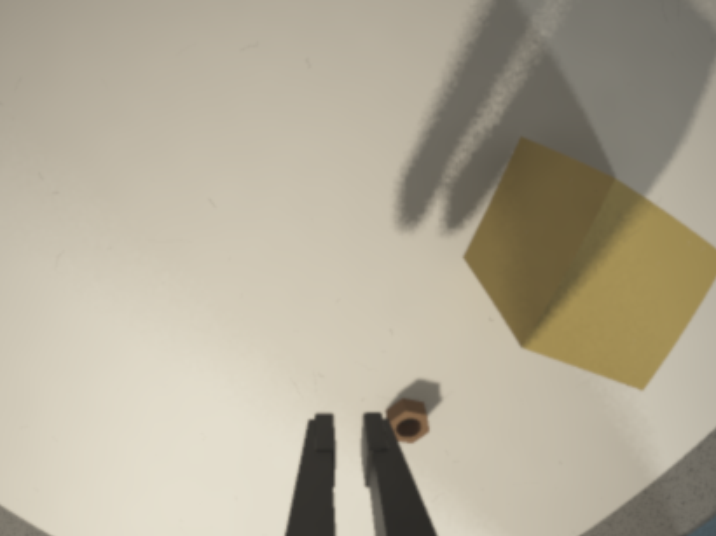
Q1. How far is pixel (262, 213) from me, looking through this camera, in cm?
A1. 15.1 cm

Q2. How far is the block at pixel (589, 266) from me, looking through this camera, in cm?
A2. 10.2 cm

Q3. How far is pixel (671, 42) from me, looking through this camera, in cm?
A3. 13.2 cm

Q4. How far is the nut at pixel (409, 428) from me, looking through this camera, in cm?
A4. 18.7 cm

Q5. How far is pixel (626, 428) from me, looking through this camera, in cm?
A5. 20.3 cm

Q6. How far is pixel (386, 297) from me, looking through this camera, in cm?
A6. 16.6 cm

